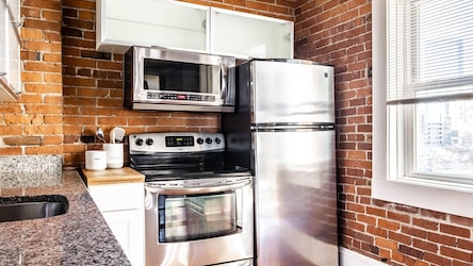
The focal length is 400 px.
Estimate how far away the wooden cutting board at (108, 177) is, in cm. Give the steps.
Endpoints: (81, 177), (143, 175)
Real size ≈ 37.1 cm
Apparent size = √((143 - 81)² + (177 - 175)²) = 62 px
Depth = focal length · real size / apparent size = 400 · 37.1 / 62 = 239.4 cm
